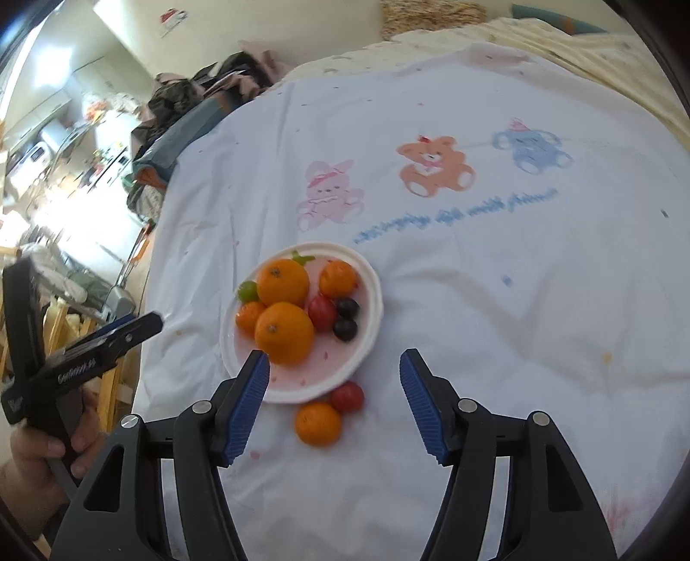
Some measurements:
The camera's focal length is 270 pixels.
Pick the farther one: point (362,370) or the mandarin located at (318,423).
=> point (362,370)
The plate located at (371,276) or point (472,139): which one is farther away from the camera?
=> Point (472,139) is further.
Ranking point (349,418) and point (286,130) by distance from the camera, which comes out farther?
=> Point (286,130) is more distant.
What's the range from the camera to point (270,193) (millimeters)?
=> Point (270,193) sits about 441 millimetres away.
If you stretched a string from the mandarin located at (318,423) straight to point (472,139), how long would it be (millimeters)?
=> ~426 millimetres
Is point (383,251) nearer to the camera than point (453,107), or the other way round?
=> Point (383,251) sits closer.
